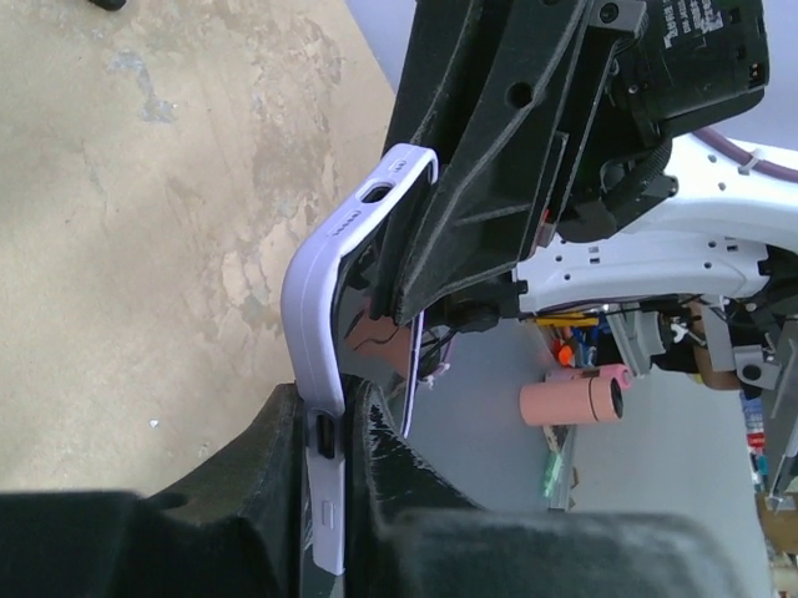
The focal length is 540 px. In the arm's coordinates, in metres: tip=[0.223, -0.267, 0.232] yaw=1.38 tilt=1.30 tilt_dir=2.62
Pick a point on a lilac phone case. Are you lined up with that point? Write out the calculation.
Lilac phone case: pixel (316, 287)
Spot straight below the gripper: (22, 435)
Gap right in the picture ≈ -0.035 m, ignoring height (the point only appears right of the landing spot because of the viewpoint)
Gap up in the picture ≈ 0.016 m
Picture right, in the arm's axes = (cos(yaw), sin(yaw)) = (cos(1.38), sin(1.38)) = (0.190, 0.982)
Picture up, in the arm's axes = (-sin(yaw), cos(yaw)) = (-0.982, 0.190)
Move = gap right × picture right + gap up × picture up = -0.035 × (0.190, 0.982) + 0.016 × (-0.982, 0.190) = (-0.022, -0.031) m
New position = tip + move = (0.223, -0.267) + (-0.022, -0.031) = (0.201, -0.298) m
Distance to move = √((-0.022)² + (-0.031)²) = 0.038 m
Lined up (within 0.02 m)? 0.038 ≥ 0.02, so no
